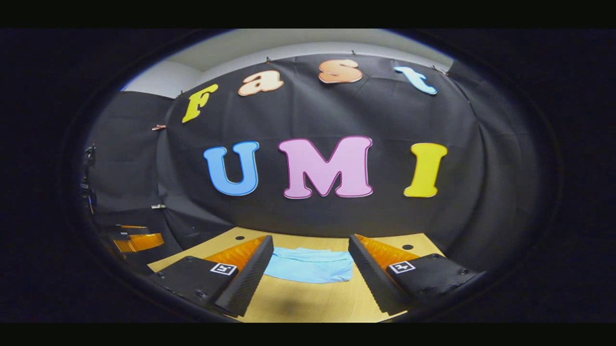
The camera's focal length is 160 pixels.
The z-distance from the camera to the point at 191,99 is 22.2 inches.
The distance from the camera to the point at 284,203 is 24.7 inches.
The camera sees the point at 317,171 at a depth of 22.3 inches.
